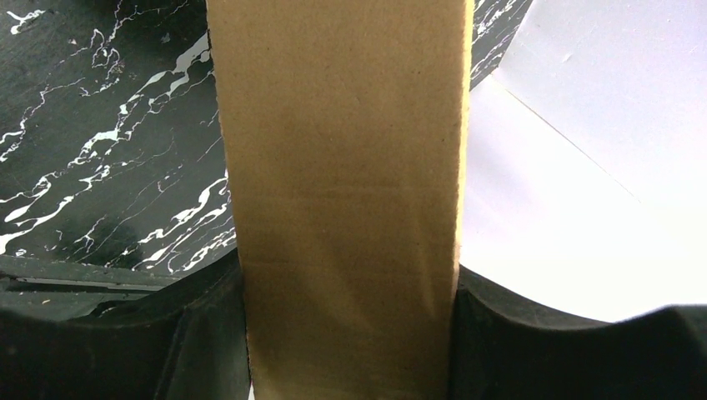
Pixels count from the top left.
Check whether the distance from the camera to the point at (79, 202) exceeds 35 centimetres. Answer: No.
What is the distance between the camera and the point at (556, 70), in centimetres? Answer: 68.2 centimetres.
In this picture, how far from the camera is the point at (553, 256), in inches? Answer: 28.6 inches.
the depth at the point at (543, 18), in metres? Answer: 0.628 metres.
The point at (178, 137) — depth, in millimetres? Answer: 268 millimetres.
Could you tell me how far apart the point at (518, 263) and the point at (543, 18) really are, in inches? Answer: 18.1 inches.
